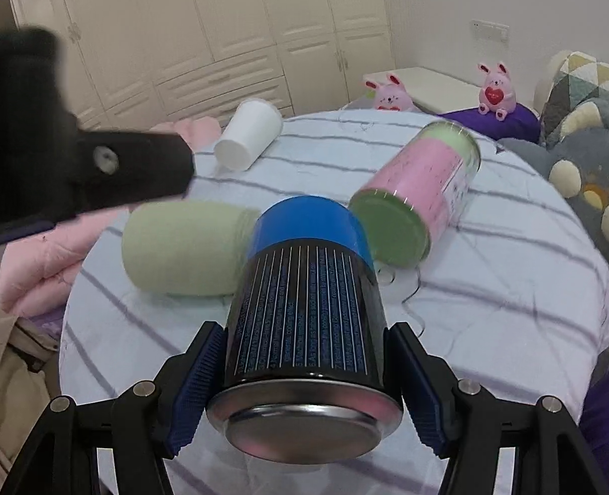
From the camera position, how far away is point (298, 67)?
1723mm

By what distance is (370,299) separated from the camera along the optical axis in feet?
0.345

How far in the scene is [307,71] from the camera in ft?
5.743

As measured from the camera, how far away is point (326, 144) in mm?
384

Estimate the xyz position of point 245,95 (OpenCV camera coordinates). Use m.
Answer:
(-0.368, -0.958, 1.762)

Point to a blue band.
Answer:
[312,221]

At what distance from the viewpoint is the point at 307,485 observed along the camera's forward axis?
0.397 feet

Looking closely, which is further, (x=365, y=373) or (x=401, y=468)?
(x=401, y=468)

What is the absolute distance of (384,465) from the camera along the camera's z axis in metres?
0.121

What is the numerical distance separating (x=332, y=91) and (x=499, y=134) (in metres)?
1.458

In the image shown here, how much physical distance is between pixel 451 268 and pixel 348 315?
0.470 ft

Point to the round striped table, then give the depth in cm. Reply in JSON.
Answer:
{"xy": [486, 307], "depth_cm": 17.4}

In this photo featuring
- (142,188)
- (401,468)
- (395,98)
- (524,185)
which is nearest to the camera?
(142,188)

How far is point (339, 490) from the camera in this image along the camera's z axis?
11.6 cm

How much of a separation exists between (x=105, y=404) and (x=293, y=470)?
107 mm

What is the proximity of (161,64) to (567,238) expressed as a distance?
2.019 meters

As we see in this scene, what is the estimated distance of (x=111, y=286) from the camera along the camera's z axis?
0.885 ft

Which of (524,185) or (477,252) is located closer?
(477,252)

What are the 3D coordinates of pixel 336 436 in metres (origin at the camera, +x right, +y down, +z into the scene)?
(0.009, 0.055, 0.078)
